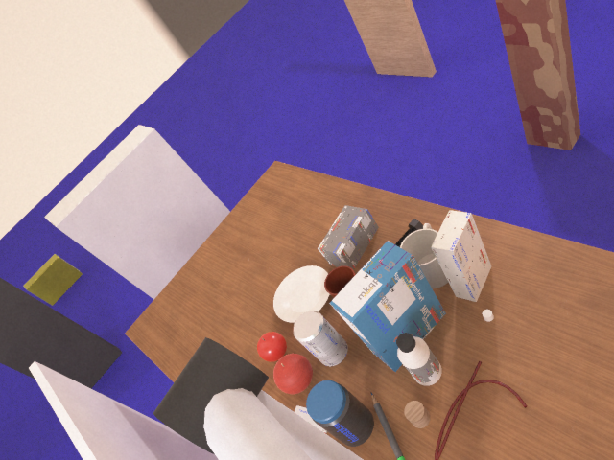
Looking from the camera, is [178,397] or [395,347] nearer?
[178,397]

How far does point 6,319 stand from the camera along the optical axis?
7.647ft

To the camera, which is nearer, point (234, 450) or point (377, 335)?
point (234, 450)

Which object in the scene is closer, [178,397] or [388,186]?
[178,397]

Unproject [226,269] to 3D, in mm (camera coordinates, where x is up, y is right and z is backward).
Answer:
(-109, -217, -1336)

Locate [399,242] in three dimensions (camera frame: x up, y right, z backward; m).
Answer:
(-0.029, 0.207, -1.069)

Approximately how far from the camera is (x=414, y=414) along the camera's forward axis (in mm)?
806

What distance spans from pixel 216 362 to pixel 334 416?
1.495 ft

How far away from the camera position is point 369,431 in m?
0.848

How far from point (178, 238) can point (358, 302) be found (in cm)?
171.3

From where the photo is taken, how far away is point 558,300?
2.754ft

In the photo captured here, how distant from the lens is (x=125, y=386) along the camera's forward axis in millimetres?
2587

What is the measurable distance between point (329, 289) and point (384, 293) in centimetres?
22.4

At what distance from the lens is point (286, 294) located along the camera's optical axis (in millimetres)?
1159

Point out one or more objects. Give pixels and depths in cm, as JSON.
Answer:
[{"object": "box", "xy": [348, 237], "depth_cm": 108.7}, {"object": "bottle", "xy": [418, 359], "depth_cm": 80.0}]

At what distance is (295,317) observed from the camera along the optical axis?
109.4 centimetres

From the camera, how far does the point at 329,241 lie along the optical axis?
3.640ft

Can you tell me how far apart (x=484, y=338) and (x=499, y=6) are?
1.466 metres
